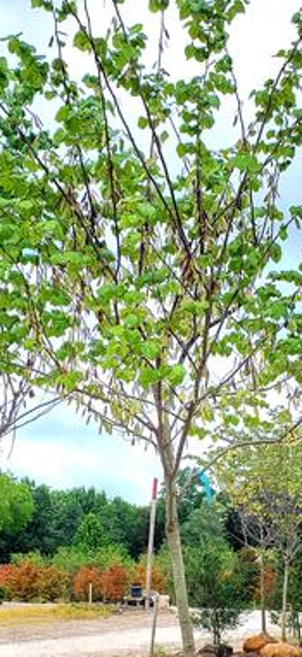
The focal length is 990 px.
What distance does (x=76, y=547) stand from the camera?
167 ft

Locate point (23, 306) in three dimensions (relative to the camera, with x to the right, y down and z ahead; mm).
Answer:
(-591, -102, 4620)

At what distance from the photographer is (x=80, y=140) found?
14.7 feet

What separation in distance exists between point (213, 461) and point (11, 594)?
3759cm

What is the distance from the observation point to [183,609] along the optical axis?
4734mm

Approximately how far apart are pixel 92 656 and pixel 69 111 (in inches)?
714

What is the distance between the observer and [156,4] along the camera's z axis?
451cm

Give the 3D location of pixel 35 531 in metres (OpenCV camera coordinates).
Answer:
(-6.81, 11.97, 57.86)

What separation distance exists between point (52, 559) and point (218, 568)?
30.1 meters

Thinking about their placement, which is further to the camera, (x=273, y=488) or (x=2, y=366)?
(x=273, y=488)

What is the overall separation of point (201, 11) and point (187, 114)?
462mm

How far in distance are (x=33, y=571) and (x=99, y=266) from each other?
38.5m

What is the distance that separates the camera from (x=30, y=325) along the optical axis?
4.65 metres

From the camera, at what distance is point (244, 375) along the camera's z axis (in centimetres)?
503

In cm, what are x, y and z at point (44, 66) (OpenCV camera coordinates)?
(-50, -122, 472)

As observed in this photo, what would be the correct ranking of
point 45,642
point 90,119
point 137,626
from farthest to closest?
1. point 137,626
2. point 45,642
3. point 90,119

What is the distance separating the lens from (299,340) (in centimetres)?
454

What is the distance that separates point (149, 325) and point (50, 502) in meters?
57.2

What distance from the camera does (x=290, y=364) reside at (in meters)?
5.10

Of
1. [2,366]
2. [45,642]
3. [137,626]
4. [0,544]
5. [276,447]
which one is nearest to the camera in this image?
[2,366]

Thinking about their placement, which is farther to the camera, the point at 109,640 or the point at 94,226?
the point at 109,640

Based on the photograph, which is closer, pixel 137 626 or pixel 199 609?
pixel 199 609

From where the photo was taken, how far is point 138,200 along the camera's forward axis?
13.2ft
